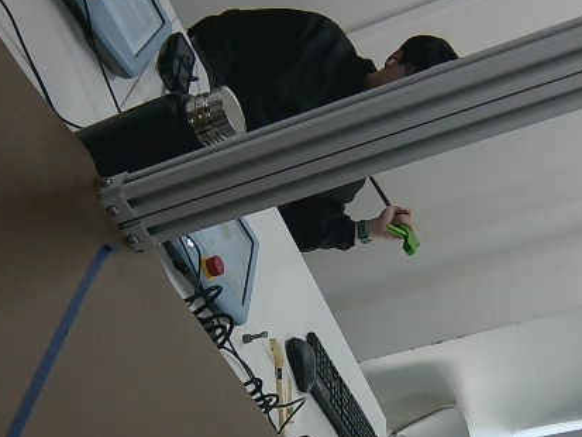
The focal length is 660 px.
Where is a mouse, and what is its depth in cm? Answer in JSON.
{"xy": [302, 358], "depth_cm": 123.8}
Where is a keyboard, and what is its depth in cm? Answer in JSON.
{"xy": [330, 391], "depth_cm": 138.8}
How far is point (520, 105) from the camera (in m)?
0.51
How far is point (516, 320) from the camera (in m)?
2.40
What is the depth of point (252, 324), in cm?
111.9
